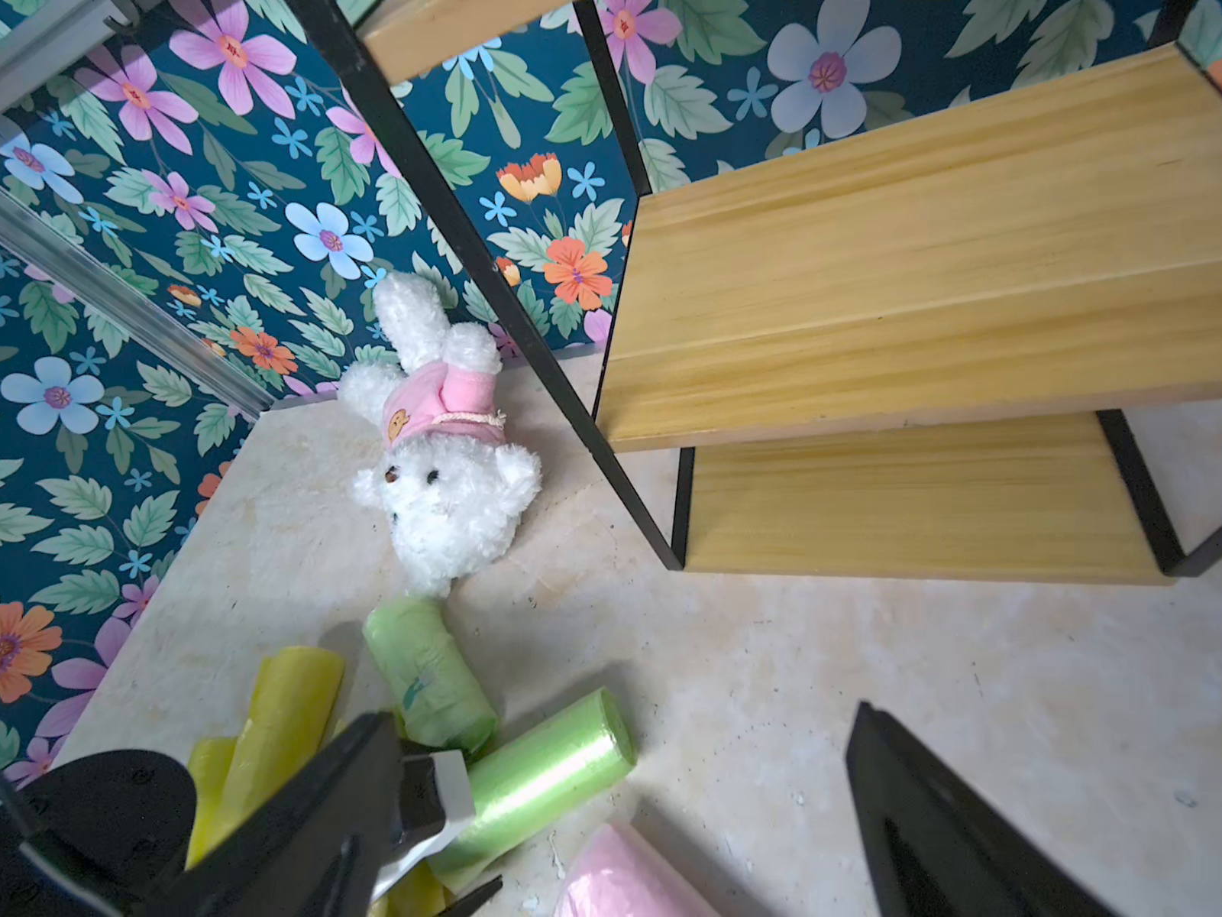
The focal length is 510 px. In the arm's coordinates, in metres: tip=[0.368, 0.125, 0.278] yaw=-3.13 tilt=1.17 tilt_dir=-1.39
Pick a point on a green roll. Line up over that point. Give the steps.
Green roll: pixel (572, 756)
Going straight down, the gripper lands at: (798, 841)
Offset right in the image ≈ -0.115 m
Offset up in the image ≈ 0.037 m
Image right, in the arm's axes = (cos(yaw), sin(yaw)) = (cos(-3.13), sin(-3.13)) = (-1.000, -0.012)
Image up, in the arm's axes = (-sin(yaw), cos(yaw)) = (0.012, -1.000)
Move = offset right · image right + offset up · image up = -0.115 · (-1.000, -0.012) + 0.037 · (0.012, -1.000) = (0.115, -0.036) m
Goal = tip + move = (0.368, 0.125) + (0.115, -0.036) = (0.483, 0.089) m
Length of the move = √(0.115² + (-0.036)²) = 0.121 m
Already lined up (within 0.02 m)? 0.121 ≥ 0.02, so no
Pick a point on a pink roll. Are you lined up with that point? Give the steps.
Pink roll: pixel (622, 880)
Going straight down, the gripper lands at: (798, 841)
Offset right in the image ≈ -0.088 m
Offset up in the image ≈ -0.017 m
Image right, in the arm's axes = (cos(yaw), sin(yaw)) = (cos(-3.13), sin(-3.13)) = (-1.000, -0.012)
Image up, in the arm's axes = (-sin(yaw), cos(yaw)) = (0.012, -1.000)
Move = offset right · image right + offset up · image up = -0.088 · (-1.000, -0.012) + (-0.017) · (0.012, -1.000) = (0.088, 0.018) m
Goal = tip + move = (0.368, 0.125) + (0.088, 0.018) = (0.456, 0.143) m
Length of the move = √(0.088² + 0.018²) = 0.090 m
Lined up (within 0.02 m)? 0.090 ≥ 0.02, so no
